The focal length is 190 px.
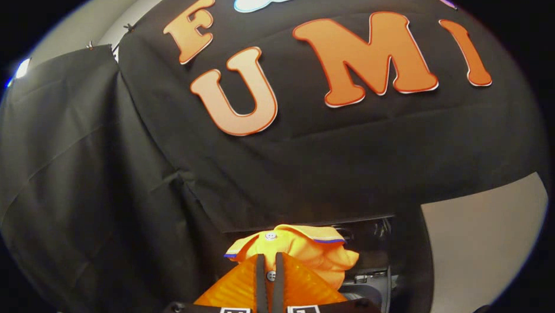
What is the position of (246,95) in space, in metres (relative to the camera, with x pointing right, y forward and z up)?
(-0.096, 0.571, 0.222)

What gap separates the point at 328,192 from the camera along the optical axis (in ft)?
2.132

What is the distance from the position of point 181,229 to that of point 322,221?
0.594 metres

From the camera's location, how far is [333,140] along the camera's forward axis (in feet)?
1.837

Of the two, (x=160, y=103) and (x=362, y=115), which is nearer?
(x=362, y=115)

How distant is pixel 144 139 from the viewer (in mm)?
657

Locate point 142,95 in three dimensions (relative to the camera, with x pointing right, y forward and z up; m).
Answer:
(-0.586, 0.640, 0.329)

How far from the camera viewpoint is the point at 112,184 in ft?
1.692

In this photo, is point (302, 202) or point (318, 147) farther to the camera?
point (302, 202)

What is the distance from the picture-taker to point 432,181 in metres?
0.494

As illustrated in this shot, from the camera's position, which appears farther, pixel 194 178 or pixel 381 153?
pixel 194 178

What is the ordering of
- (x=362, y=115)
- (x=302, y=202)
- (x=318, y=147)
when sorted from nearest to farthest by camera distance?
(x=362, y=115), (x=318, y=147), (x=302, y=202)

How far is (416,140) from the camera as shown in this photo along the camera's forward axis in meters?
0.469

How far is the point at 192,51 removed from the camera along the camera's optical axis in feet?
1.758

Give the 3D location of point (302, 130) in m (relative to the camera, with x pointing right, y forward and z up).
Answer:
(0.075, 0.576, 0.091)

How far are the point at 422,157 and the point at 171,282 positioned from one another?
1.109 metres

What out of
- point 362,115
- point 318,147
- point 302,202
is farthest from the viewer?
point 302,202

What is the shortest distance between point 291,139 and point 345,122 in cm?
18.0

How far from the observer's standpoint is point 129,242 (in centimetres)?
48.4

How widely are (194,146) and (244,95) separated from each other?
0.320 m

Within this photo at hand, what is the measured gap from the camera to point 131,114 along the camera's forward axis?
0.633 meters

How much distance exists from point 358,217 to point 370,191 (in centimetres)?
14.5

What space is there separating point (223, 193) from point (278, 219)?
27.1 cm
